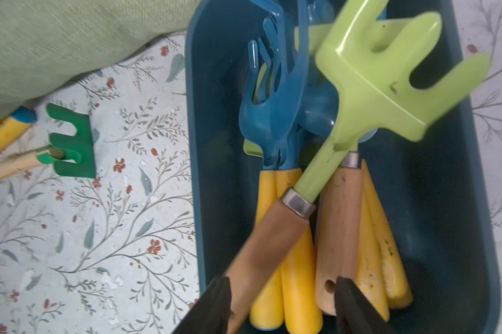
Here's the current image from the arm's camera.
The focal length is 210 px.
Suppose a check flags an error unless the light green rake at <373, 68> sits right of the gripper from the camera's view. Would the check pass?
a. yes
b. no
Answer: a.
Should an alarm that triggers when the light green rake at <373, 68> is left of the gripper in the camera view stay silent?
a. no
b. yes
Answer: b.
